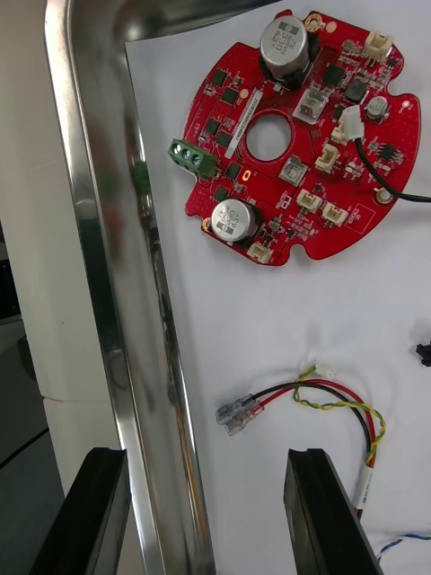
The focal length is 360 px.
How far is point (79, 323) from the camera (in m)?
0.184
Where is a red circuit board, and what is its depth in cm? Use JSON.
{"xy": [280, 222], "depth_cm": 13.9}
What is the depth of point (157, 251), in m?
0.161
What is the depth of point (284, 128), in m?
0.137
